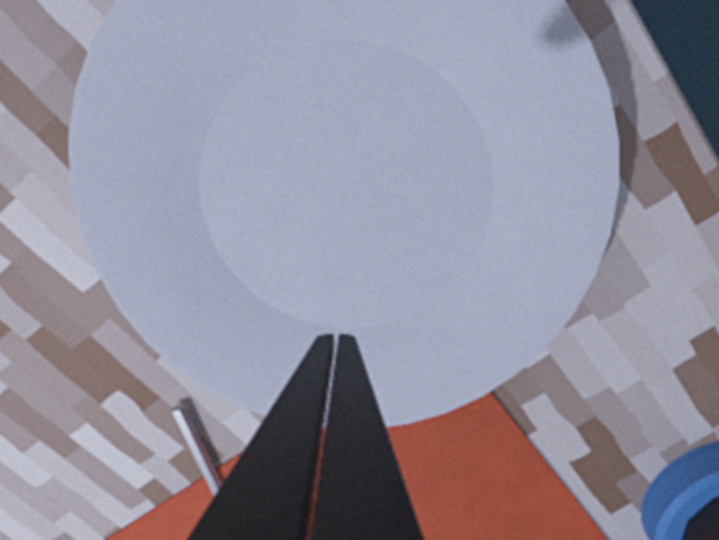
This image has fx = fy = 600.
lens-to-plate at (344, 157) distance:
24.7 cm
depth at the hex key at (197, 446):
30.5 cm
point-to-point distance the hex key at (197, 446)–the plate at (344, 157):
16.7 cm
